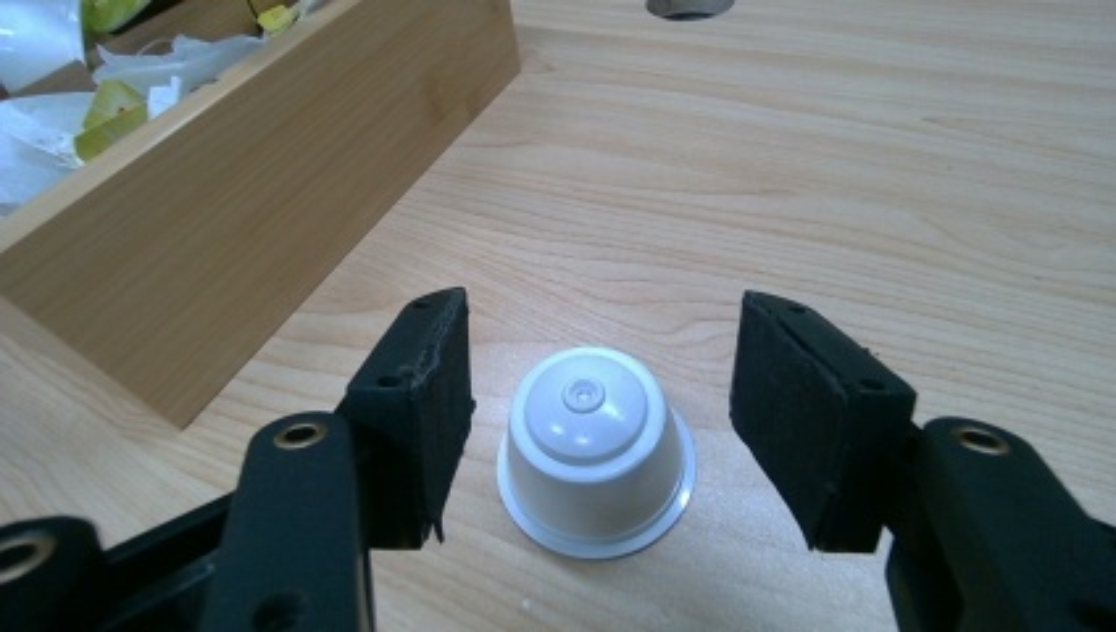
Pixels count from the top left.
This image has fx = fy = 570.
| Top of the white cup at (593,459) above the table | 1.3 in |
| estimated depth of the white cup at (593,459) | 5.0 in |
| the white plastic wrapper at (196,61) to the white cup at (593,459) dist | 7.0 in |
